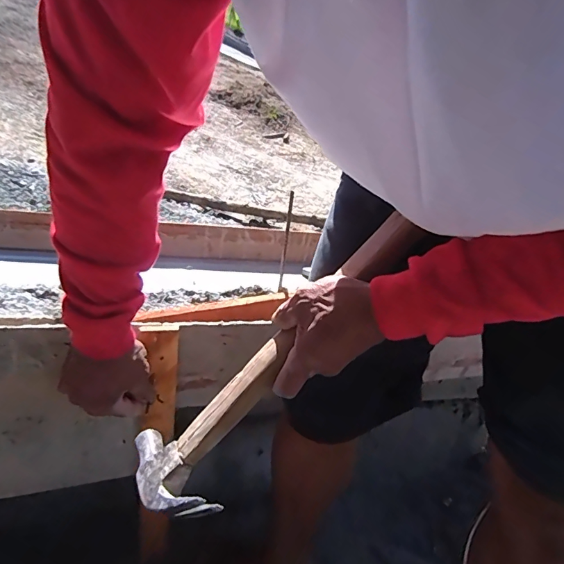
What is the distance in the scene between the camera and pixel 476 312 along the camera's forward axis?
289 millimetres

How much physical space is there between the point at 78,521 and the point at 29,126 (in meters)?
2.291

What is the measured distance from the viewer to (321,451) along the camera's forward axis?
1.708ft

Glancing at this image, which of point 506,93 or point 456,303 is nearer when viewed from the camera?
point 506,93

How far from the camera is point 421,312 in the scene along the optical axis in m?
0.302

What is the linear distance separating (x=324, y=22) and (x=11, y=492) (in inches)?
24.08

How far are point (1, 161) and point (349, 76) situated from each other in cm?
196.2

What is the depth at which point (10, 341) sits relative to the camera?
0.428 m

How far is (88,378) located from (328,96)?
36.0 centimetres

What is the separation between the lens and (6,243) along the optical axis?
70.4 cm

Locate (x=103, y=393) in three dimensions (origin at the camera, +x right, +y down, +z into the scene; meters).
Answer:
(-0.183, 0.114, 0.415)

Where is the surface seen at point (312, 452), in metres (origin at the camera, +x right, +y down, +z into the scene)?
(0.040, 0.222, 0.526)

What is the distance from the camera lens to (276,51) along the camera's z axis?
0.218 meters

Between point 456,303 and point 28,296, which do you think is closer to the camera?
point 456,303

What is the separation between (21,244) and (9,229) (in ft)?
0.099

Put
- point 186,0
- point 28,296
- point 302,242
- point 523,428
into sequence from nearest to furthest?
1. point 186,0
2. point 523,428
3. point 28,296
4. point 302,242

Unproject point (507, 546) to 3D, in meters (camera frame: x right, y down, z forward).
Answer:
(0.235, 0.276, 0.422)

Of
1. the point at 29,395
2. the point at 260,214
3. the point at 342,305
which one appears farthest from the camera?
the point at 260,214

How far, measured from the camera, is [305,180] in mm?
2651

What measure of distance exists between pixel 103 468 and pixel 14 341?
0.219 metres

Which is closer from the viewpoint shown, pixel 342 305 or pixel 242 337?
pixel 342 305

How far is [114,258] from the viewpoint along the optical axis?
0.361 meters

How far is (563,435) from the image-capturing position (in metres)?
0.369
